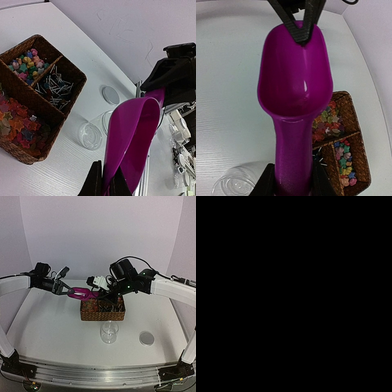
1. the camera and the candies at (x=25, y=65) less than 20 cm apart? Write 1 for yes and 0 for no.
0
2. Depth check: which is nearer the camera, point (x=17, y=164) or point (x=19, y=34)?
point (x=17, y=164)
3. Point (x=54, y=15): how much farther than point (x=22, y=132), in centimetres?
32.8
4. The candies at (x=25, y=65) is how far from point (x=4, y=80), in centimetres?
9.0
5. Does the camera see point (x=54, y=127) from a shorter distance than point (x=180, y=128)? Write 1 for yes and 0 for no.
1
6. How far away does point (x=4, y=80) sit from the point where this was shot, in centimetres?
25.2
